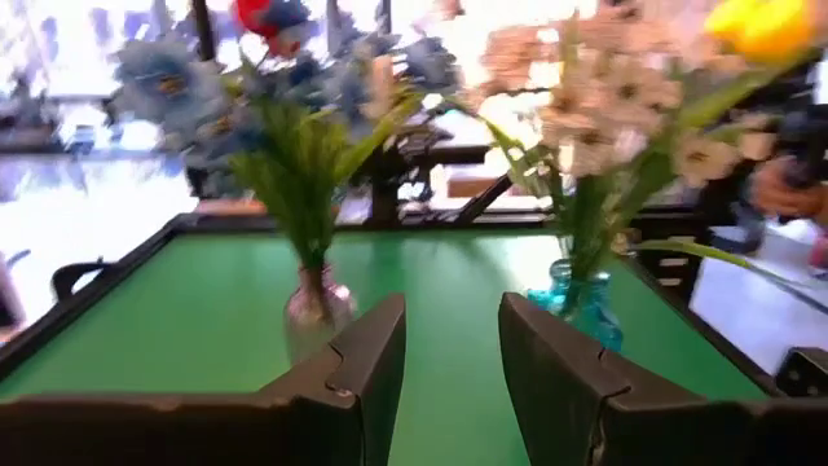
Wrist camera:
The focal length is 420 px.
Under 40 centimetres from my fingertips to the vase at (590, 317)?
yes

